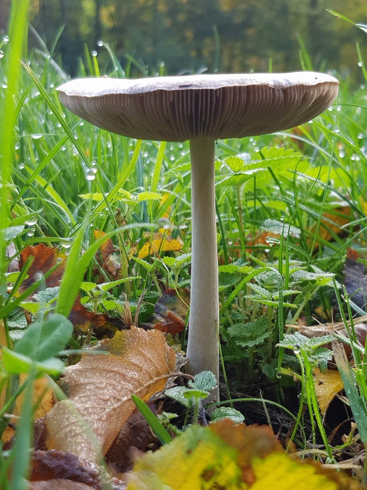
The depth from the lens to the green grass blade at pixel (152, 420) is 8 in.
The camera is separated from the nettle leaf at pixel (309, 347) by 9 in.
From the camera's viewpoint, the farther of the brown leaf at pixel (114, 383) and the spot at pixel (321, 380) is the spot at pixel (321, 380).
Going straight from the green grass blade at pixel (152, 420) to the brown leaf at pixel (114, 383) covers 1 in.
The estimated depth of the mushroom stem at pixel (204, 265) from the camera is 11 in.
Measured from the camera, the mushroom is 11 in away.
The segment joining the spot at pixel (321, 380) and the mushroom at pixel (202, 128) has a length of 5 in.
